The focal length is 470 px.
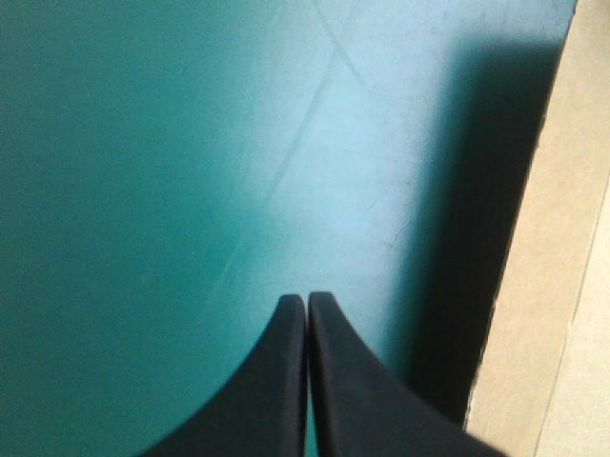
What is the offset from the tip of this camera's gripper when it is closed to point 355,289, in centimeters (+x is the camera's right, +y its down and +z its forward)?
(2.8, 1.5, 13.6)

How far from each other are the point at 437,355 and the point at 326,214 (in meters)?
0.103

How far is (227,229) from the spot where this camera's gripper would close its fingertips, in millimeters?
129

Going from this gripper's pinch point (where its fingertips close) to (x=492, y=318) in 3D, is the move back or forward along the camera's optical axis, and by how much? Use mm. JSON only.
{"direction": "forward", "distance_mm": 85}

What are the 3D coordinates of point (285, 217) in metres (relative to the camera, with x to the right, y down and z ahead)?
(-0.008, 0.007, 0.246)

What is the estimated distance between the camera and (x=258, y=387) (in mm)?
76

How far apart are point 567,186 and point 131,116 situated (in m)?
0.212

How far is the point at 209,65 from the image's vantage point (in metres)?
0.233

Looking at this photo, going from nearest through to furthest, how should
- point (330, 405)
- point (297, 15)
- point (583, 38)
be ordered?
point (330, 405) < point (583, 38) < point (297, 15)

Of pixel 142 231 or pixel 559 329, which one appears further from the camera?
pixel 559 329

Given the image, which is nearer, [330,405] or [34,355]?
[330,405]

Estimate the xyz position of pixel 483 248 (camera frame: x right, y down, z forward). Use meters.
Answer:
(0.103, 0.024, 0.267)

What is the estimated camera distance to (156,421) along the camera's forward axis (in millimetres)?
242

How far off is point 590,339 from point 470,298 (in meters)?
0.081

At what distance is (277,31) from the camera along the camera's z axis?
9.38 inches

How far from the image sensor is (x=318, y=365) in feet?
0.293

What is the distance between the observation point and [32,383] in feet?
0.749

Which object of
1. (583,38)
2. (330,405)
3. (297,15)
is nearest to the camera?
(330,405)

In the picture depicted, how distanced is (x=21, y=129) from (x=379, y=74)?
0.176 m

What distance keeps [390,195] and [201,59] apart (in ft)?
0.393

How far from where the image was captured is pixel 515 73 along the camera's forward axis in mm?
263

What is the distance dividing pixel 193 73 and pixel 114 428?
18.2 centimetres

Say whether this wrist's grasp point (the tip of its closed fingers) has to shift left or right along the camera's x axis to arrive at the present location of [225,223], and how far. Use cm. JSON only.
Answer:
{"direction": "left", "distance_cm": 4.0}

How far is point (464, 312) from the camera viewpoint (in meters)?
0.268

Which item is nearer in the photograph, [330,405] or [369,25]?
[330,405]

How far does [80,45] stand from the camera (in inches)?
8.71

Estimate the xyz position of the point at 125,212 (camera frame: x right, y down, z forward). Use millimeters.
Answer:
(-85, 4, 231)
